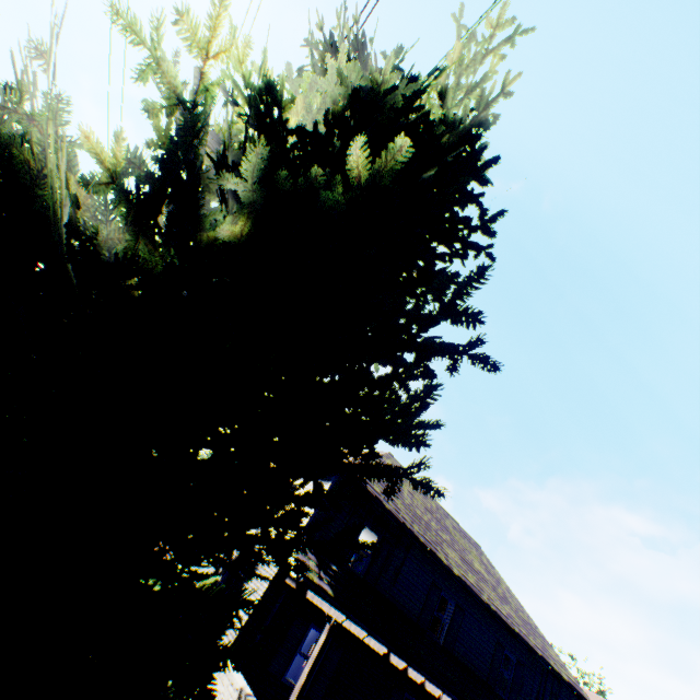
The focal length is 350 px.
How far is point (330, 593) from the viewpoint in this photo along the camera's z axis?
1056 centimetres

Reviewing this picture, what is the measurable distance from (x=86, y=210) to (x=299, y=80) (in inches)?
61.2

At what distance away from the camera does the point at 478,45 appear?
9.84 ft

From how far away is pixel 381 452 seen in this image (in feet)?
69.2

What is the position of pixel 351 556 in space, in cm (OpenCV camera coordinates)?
(11, 1383, 2348)

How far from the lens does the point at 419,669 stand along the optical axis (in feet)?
37.8

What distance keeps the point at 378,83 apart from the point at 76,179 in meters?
1.66

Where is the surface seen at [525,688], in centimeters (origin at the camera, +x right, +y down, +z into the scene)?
(810, 1563, 1616)

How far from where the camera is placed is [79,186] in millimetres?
1406

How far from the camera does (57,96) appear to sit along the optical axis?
1312 mm

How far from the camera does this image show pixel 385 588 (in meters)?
13.1

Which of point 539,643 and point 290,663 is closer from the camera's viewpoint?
point 290,663

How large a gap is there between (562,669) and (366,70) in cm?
2679

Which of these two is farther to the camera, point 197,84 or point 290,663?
point 290,663

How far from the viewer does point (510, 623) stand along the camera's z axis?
53.2 ft

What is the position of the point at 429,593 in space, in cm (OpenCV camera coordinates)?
(320, 982, 1412)

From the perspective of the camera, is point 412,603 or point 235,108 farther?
point 412,603

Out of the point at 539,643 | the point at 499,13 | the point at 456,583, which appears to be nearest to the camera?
the point at 499,13

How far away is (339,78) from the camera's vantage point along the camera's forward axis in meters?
2.20

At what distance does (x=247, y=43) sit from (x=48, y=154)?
5.43 ft

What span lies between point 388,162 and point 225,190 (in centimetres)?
145

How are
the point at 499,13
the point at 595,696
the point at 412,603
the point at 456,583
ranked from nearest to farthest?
the point at 499,13 < the point at 412,603 < the point at 456,583 < the point at 595,696

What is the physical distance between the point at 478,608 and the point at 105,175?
19798mm
